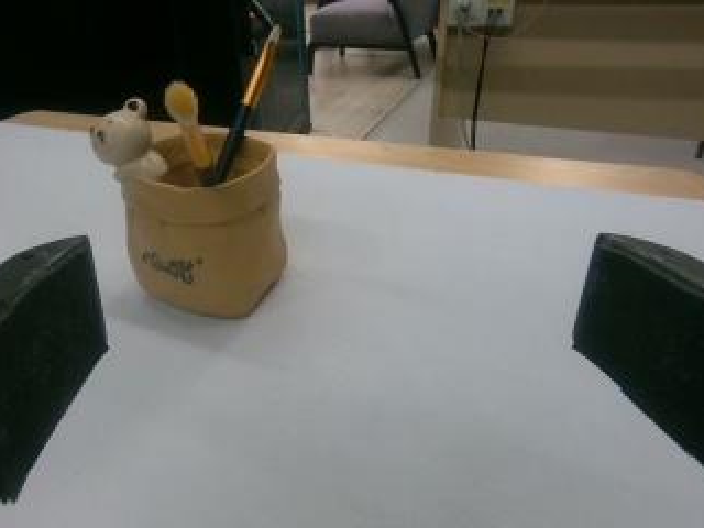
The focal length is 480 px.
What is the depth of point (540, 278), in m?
0.262
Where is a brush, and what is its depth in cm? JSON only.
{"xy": [229, 150], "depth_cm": 22.7}
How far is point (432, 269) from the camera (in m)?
0.276
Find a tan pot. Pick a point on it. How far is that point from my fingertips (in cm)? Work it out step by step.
Where the fingertips would meet: pixel (342, 300), depth ≈ 11.2 cm
Tan pot: pixel (207, 243), depth ≈ 22.3 cm
Forward = object depth - fingertip depth = 22.3 - 11.2 = 11.1 cm
Right of the fingertips ≈ -5.4 cm
Down from the fingertips ≈ -1.9 cm
Straight-line distance = √(forward² + right² + down²) = √(11.1² + (-5.4)² + (-1.9)²) = 12.5 cm
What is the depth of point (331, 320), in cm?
24.6
